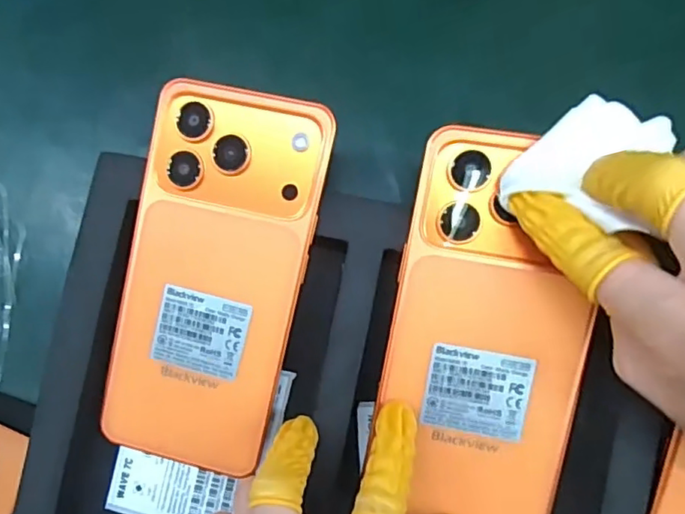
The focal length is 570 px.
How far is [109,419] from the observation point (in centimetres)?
24.3

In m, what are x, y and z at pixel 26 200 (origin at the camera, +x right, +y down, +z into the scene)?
(-0.164, -0.030, 0.276)

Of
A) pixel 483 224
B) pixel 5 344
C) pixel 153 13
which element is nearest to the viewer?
pixel 483 224

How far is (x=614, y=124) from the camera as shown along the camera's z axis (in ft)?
0.742

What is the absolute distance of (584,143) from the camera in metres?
0.224

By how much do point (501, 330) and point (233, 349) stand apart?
0.364ft

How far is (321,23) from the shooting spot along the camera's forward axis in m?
0.295

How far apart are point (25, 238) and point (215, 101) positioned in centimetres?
12.9

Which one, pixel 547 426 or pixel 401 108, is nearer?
pixel 547 426

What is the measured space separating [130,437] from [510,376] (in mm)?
168

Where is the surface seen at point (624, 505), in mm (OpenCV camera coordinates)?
(108, 98, 235)

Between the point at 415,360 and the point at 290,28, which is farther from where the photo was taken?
the point at 290,28

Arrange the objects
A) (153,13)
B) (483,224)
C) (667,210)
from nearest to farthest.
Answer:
(667,210) < (483,224) < (153,13)

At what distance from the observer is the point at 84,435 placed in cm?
23.7

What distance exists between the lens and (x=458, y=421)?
0.791 feet

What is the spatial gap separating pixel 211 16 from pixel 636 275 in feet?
0.749

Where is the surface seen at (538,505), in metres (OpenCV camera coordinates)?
(0.078, 0.101, 0.240)

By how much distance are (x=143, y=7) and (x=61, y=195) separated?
0.108 meters

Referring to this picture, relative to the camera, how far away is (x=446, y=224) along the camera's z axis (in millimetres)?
238

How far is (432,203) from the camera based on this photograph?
0.238 meters

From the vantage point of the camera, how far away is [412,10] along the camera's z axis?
0.964 feet

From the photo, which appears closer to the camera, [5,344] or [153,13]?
[5,344]

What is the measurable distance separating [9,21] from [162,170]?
149 millimetres
